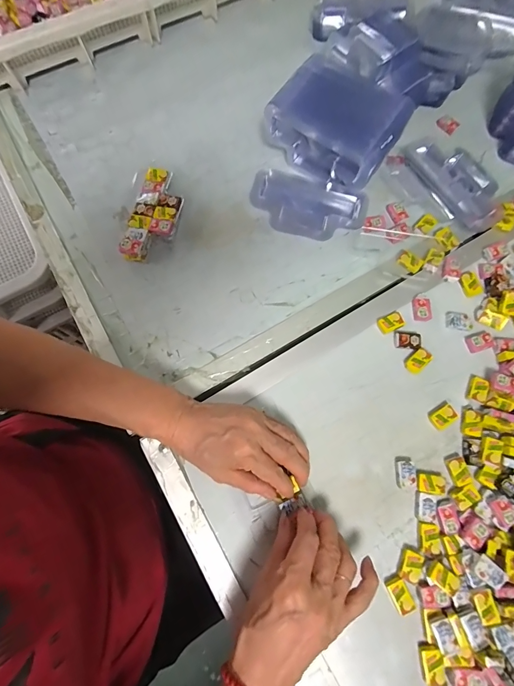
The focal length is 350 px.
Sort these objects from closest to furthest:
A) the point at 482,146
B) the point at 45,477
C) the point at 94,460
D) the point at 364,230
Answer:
the point at 45,477 → the point at 94,460 → the point at 364,230 → the point at 482,146

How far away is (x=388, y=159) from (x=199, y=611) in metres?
0.636

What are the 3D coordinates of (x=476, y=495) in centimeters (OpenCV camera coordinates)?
(21.4, 14.8, 33.9)

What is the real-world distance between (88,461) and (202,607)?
26.3cm

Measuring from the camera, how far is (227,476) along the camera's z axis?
317 millimetres

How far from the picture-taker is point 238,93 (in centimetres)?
49.2

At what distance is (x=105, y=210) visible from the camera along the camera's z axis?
44.6 cm

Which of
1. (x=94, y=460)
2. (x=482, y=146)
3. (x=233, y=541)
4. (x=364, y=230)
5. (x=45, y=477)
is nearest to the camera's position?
(x=45, y=477)

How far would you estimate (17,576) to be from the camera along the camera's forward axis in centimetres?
20.4

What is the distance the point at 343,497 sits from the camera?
34.1 cm

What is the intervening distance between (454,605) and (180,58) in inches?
29.46

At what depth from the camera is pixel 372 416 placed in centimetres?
36.4

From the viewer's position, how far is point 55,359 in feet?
0.961

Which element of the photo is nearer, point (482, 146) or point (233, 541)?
point (233, 541)

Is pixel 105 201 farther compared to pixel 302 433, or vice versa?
pixel 105 201

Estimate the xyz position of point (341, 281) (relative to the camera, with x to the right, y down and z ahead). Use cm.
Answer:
(10.0, -7.3, 41.1)

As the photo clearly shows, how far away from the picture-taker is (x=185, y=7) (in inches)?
20.36

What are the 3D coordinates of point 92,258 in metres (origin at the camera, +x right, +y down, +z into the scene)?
(-0.197, -0.101, 0.419)

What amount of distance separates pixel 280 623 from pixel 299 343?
9.63 inches

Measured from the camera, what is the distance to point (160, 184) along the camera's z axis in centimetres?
42.7

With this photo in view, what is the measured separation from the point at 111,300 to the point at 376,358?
0.310 m

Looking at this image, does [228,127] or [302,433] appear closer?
[302,433]

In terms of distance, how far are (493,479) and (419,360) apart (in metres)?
0.131
